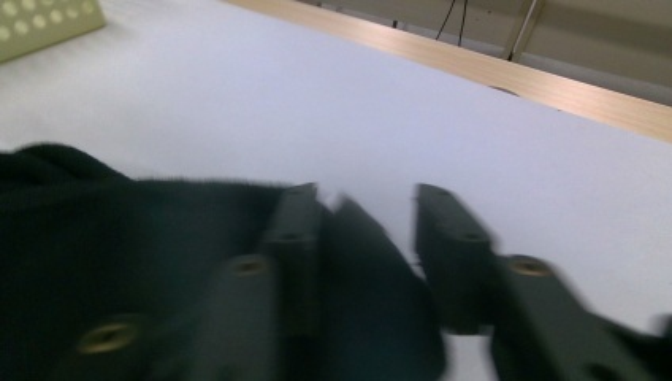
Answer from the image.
How far away from the viewer does the spot at pixel (x=121, y=265) sit (centimeters)? Leave out the unit.
15.6
How far is the spot at pixel (x=658, y=154) from me, looking through this camera (centimeters)? Leave out the unit.
24.0
How far is it from the spot at pixel (x=121, y=265) over to the spot at pixel (x=658, y=154) (centimeters)? Leave out the unit.
34.0
what is distance of the spot at pixel (x=362, y=142) to the camera
Report lengths in centimeters. Leave out the unit.
24.3
